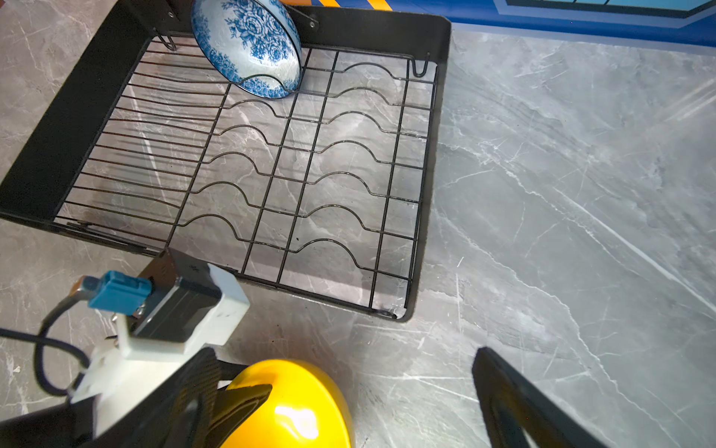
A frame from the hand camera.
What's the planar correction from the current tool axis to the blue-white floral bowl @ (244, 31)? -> left by 120 millimetres / up by 137 millimetres
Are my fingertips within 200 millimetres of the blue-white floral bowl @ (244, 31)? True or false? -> false
